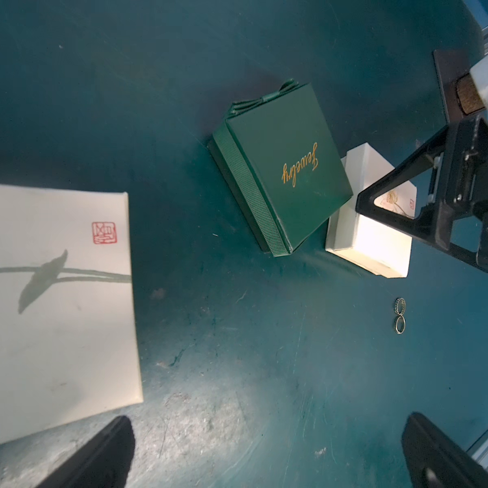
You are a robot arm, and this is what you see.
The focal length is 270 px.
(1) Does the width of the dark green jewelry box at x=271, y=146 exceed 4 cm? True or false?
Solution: True.
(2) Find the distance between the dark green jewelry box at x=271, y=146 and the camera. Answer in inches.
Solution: Looks like 6.7 in.
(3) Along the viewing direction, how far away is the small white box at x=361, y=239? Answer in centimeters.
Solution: The camera is 22.0 cm from the small white box at x=361, y=239.
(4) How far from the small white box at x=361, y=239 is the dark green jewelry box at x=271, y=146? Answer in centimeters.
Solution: Looks like 10.2 cm.
